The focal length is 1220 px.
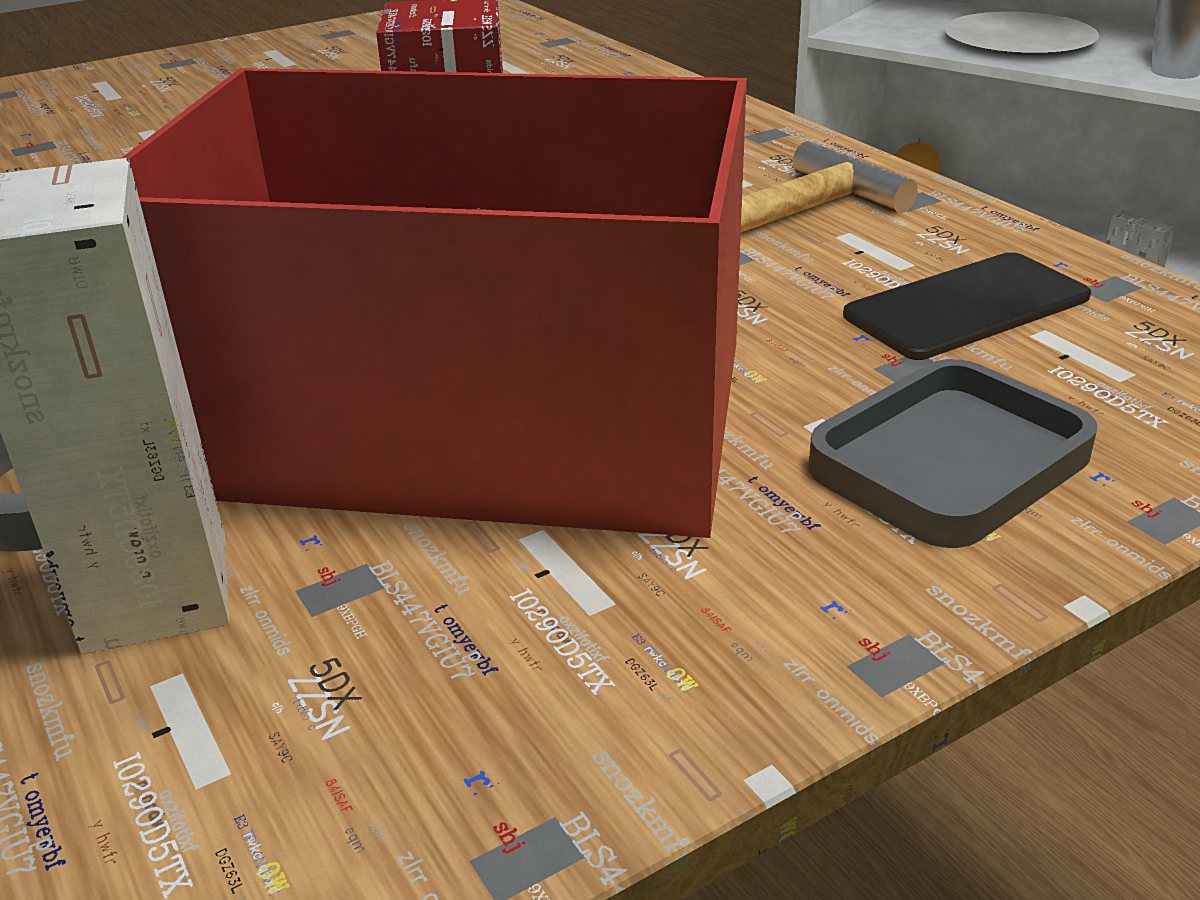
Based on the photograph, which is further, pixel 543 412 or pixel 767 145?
pixel 767 145

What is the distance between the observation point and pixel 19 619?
57.6 centimetres

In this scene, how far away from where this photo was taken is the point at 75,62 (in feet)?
12.894

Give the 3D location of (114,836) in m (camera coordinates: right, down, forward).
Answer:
(-0.187, 0.149, 0.469)

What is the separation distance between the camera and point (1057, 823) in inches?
53.29

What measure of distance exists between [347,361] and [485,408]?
0.230 ft

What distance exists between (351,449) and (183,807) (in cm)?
20.0

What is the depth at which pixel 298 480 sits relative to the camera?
633mm

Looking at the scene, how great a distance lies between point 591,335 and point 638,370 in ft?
0.090

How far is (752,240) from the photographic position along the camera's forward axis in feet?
2.968

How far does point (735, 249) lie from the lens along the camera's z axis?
26.73 inches

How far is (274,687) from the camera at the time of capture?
1.750 feet

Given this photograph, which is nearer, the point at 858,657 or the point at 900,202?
the point at 858,657

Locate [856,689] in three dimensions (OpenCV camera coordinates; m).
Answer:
(0.110, 0.103, 0.522)

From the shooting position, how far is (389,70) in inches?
28.27

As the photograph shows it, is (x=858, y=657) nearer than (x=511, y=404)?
Yes

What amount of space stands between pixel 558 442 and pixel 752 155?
0.541 m
